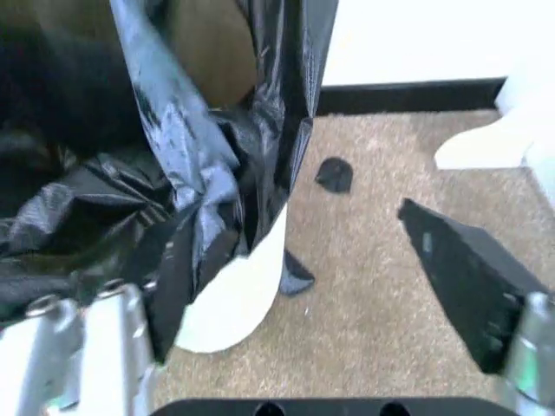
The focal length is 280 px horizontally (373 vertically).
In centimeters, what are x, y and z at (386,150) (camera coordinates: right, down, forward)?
(20.8, -8.1, 52.1)

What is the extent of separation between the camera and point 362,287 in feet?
1.348

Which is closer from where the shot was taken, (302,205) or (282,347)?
(282,347)

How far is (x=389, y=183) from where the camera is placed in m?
0.488

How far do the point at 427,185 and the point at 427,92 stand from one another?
14.9 cm

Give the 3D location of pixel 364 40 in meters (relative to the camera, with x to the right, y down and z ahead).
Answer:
(0.152, -0.212, 0.471)

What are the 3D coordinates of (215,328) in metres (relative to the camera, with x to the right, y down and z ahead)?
(-0.067, 0.103, 0.321)

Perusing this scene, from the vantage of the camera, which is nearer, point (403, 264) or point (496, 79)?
point (403, 264)

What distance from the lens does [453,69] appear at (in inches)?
19.88

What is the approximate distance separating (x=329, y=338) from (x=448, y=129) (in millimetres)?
389

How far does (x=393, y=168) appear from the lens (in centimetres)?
50.1

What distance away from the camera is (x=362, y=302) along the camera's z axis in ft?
1.317

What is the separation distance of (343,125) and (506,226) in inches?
11.53

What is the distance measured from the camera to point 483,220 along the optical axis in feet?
1.465

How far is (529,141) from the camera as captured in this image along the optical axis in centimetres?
45.5

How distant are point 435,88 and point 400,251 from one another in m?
0.265

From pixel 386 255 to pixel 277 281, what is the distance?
179 millimetres

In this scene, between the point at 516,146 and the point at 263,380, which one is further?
the point at 516,146

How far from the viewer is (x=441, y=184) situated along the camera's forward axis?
1.580ft

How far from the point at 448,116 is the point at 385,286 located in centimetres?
31.8

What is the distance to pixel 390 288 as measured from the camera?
408mm
